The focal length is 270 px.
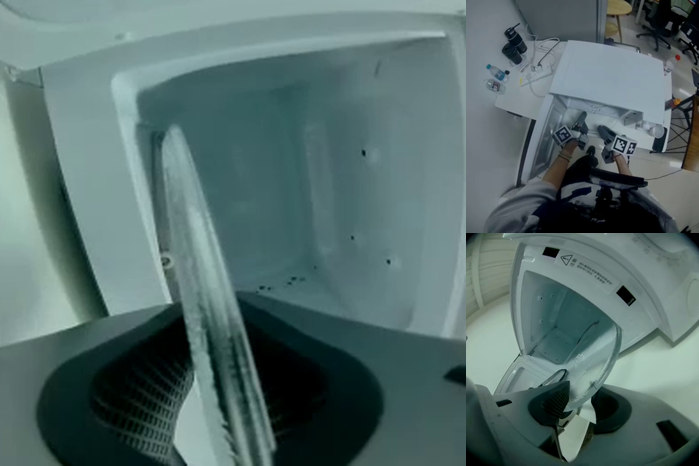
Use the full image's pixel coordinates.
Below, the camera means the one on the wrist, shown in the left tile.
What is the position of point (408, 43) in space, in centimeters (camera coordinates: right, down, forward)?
(10.8, -10.4, 11.8)

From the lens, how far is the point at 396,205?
0.692 feet

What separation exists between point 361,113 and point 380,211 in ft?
0.303

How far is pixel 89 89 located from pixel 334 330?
4.39 inches

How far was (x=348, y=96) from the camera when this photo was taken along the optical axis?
0.676 ft

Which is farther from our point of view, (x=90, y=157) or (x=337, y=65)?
(x=337, y=65)

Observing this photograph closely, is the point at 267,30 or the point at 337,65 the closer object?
the point at 267,30

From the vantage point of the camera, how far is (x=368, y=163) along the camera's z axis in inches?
9.08

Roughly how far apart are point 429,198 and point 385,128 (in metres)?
0.062

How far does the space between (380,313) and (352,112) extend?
21.0 centimetres

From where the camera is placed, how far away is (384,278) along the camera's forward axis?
26.7cm

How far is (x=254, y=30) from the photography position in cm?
8.0

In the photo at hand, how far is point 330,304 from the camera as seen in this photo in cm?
35.2

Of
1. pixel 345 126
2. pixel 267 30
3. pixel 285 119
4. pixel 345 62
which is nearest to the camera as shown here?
pixel 267 30

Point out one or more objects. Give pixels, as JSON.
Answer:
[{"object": "clear glass turntable plate", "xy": [209, 322]}]

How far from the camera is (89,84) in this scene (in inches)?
2.94

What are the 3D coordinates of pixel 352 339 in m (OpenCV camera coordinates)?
(0.032, 0.030, 0.071)

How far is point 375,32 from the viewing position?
9.1cm
